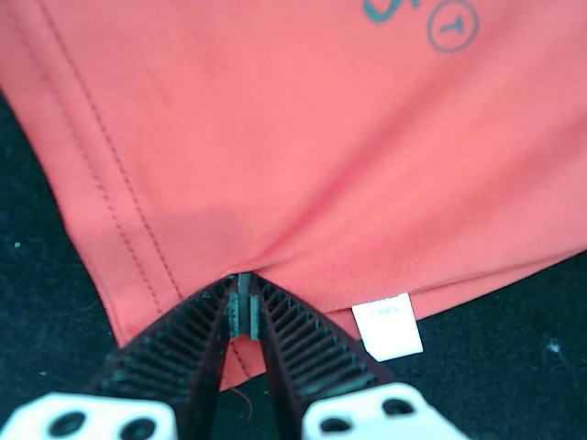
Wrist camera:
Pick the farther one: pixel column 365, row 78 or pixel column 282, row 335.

pixel column 365, row 78

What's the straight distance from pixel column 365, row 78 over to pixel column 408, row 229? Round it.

2 in

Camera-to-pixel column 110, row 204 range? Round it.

5 in

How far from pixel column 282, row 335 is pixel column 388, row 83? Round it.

3 in

